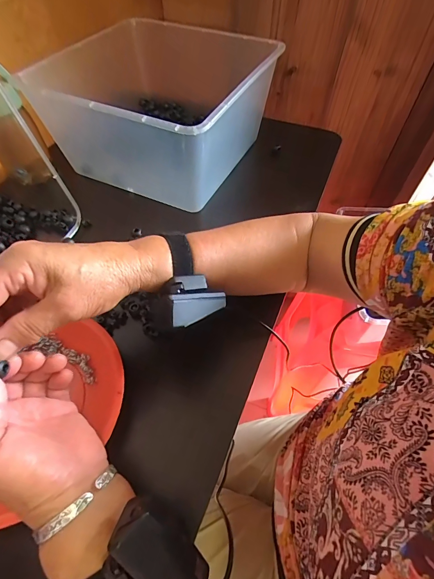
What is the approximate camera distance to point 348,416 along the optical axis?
9.62 inches

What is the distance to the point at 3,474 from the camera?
186 mm

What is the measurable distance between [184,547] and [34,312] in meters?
0.180

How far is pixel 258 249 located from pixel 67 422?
0.743 ft

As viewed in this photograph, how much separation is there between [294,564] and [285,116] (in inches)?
29.29

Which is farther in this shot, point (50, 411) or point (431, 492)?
point (50, 411)

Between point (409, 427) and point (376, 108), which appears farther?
point (376, 108)

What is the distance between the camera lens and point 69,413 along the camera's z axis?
263 millimetres

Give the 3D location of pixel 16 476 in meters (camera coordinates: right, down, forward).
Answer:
(-0.122, 0.114, 0.188)

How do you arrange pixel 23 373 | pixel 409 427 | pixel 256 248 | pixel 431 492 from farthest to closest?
pixel 256 248 > pixel 23 373 > pixel 409 427 > pixel 431 492

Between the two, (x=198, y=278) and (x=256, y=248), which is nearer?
(x=198, y=278)

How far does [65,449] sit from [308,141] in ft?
2.109

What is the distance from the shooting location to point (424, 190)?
794mm

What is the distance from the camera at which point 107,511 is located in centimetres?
20.4

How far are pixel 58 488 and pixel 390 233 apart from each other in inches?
11.73

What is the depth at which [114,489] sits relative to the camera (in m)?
0.222

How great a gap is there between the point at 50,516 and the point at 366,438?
0.215 meters

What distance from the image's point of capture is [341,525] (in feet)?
0.690

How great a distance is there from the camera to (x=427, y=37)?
56.5 centimetres

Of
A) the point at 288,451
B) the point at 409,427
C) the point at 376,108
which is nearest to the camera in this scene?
the point at 409,427

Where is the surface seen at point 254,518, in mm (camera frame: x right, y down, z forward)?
(48, 290, 386)

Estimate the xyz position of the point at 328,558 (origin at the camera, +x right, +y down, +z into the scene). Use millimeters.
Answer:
(81, 195, 219)

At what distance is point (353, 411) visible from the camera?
0.795ft
